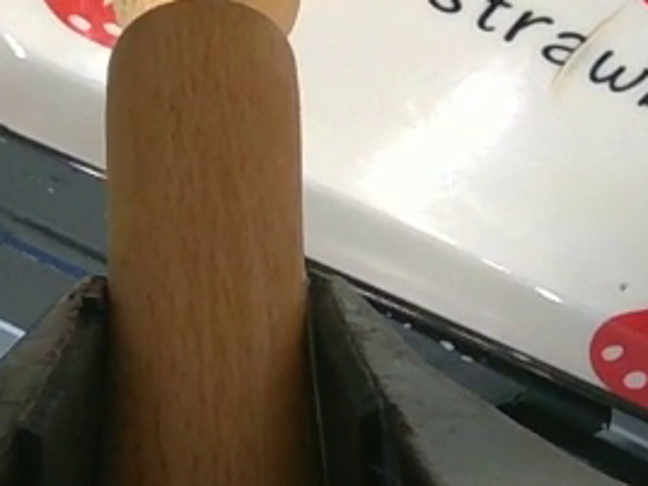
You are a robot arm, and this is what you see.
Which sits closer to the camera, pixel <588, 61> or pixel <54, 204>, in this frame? pixel <588, 61>
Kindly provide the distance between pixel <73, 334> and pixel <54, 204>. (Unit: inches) 9.7 in
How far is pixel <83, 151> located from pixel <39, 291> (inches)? 4.0 in
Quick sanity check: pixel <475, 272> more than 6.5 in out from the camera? yes
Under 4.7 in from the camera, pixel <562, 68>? no
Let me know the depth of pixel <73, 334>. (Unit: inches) 4.4 in
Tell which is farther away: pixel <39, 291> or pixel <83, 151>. pixel <39, 291>
